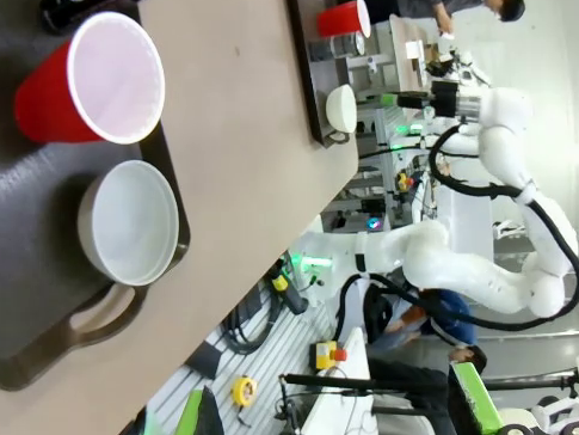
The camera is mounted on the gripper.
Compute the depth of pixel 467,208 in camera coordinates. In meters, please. about 2.68 metres
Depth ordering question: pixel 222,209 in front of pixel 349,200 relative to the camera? yes
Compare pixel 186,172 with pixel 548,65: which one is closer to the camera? pixel 186,172
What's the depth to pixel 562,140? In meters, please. about 4.33 metres
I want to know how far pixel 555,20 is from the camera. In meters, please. about 3.86 metres
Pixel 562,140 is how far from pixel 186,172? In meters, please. about 5.12 metres
